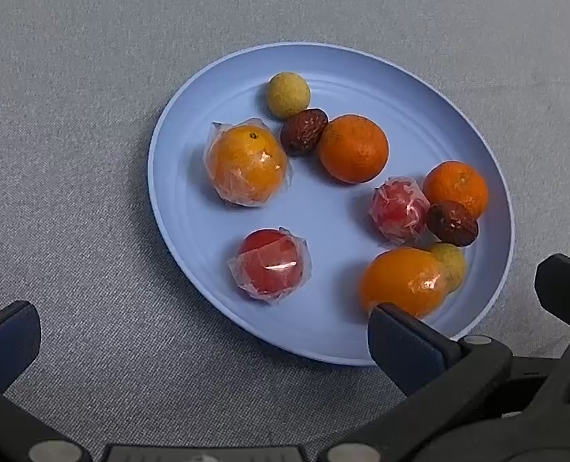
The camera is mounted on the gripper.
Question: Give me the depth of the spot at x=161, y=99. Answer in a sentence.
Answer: The spot at x=161, y=99 is at a depth of 0.293m.

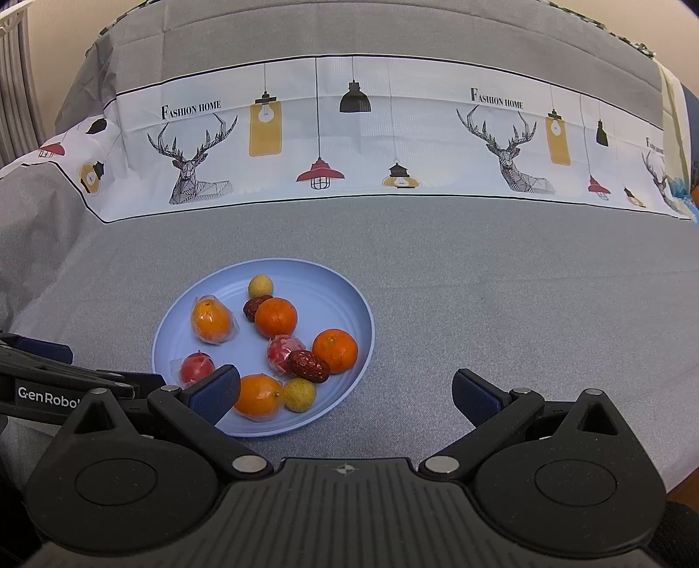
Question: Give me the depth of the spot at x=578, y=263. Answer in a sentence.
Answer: The spot at x=578, y=263 is at a depth of 0.385m.

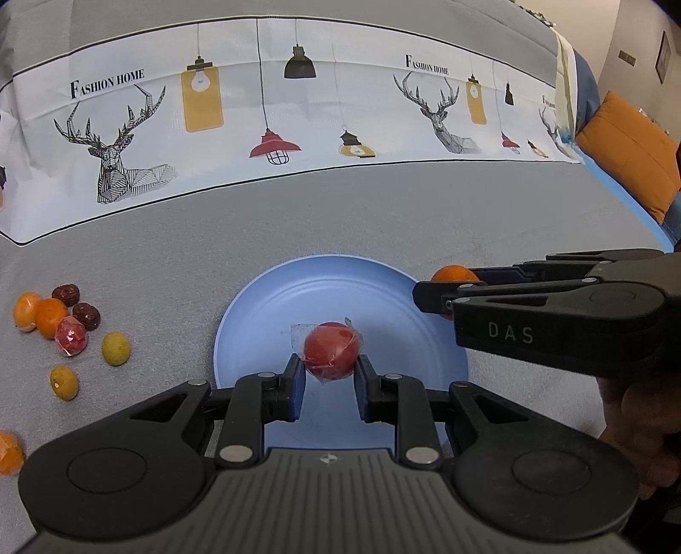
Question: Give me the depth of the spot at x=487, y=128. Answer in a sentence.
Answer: The spot at x=487, y=128 is at a depth of 0.668m.

